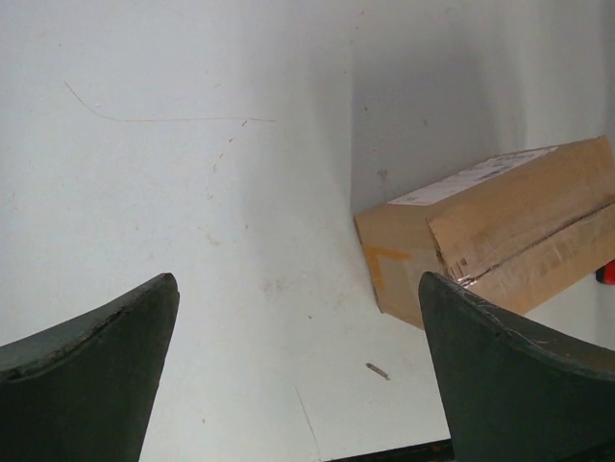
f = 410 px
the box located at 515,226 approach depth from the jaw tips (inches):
4.1
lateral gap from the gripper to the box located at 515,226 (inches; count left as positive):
-5.9
